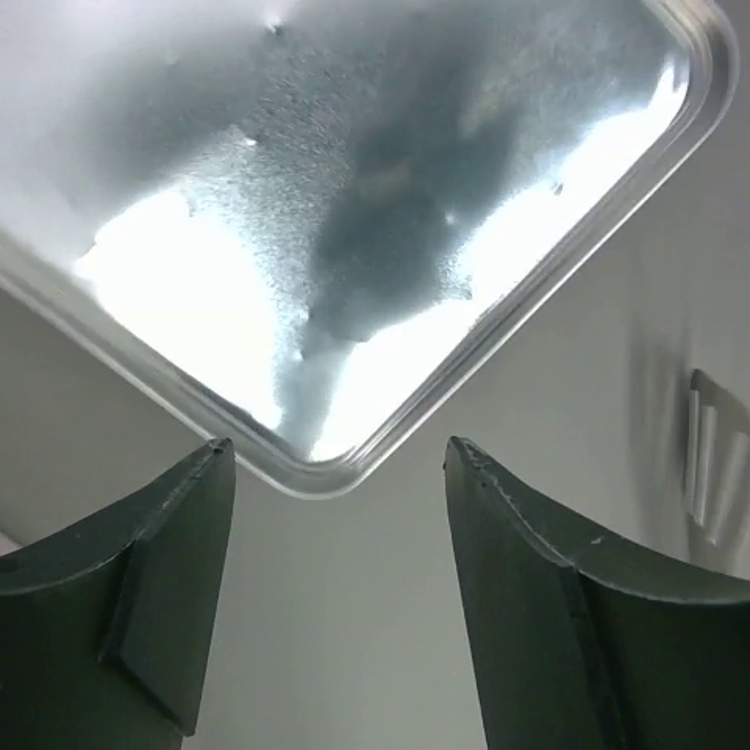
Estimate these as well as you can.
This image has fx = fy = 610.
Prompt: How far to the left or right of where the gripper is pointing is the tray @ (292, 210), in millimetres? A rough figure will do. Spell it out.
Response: Fifteen millimetres left

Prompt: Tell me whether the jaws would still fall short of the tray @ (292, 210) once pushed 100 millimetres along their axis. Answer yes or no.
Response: No

